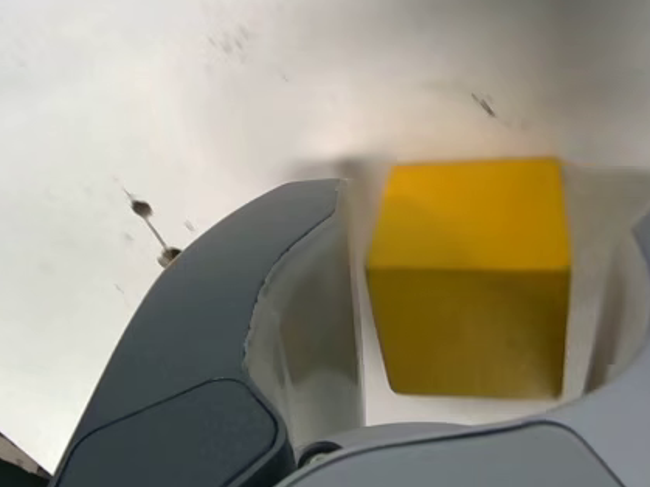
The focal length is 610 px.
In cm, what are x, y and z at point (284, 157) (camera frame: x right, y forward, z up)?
(-1.0, 15.7, 2.2)

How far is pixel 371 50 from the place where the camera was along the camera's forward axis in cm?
13.4

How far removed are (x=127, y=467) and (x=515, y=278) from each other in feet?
0.237

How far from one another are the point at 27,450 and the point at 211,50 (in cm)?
24.8

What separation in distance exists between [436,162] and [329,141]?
2.7cm

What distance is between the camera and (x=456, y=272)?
112 millimetres

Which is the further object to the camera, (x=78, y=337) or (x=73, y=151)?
(x=78, y=337)

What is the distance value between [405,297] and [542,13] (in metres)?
0.064

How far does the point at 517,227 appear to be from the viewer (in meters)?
0.118

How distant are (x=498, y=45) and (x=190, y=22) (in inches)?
2.72

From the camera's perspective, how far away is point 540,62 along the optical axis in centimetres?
12.7

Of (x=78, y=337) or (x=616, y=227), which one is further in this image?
(x=78, y=337)

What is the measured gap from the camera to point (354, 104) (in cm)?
14.3

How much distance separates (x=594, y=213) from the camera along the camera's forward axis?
0.483ft

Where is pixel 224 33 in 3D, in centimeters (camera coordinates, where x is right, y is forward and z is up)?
(-2.3, 13.8, 4.8)

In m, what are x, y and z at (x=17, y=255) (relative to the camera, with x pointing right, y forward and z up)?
(-0.103, 0.205, -0.004)

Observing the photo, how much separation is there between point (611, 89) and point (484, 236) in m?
0.045

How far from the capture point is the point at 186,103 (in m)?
0.153

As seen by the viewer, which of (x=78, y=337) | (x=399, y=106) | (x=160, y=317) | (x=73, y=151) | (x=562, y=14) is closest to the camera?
(x=160, y=317)

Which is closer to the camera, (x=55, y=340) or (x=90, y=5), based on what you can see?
(x=90, y=5)

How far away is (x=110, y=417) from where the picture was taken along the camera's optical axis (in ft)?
0.246

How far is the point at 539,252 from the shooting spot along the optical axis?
111 millimetres

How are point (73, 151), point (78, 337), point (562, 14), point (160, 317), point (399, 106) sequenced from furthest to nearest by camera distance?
point (78, 337) → point (73, 151) → point (399, 106) → point (562, 14) → point (160, 317)
